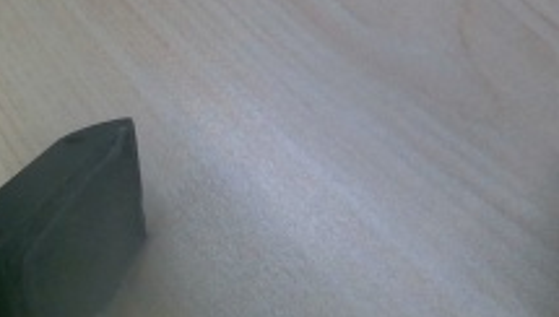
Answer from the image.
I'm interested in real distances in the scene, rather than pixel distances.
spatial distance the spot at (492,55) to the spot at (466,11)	1.2 cm
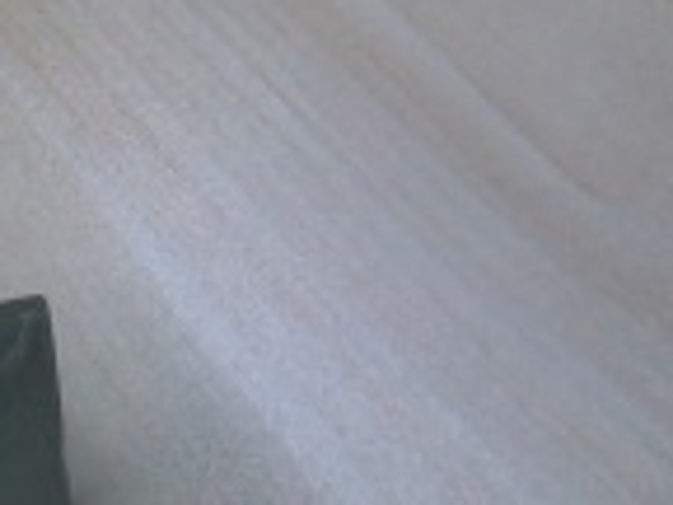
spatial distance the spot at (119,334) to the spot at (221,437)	1.7 cm
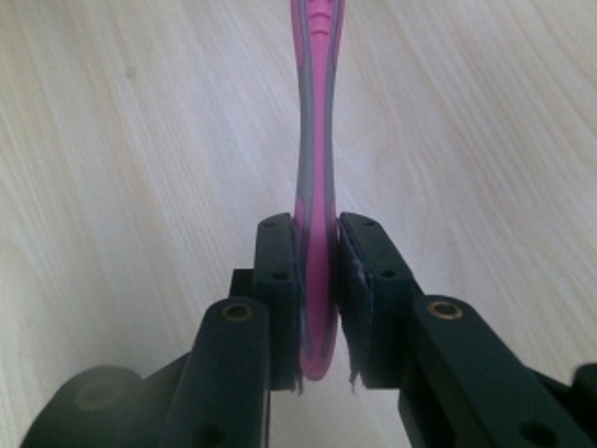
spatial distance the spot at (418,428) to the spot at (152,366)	13.3 cm
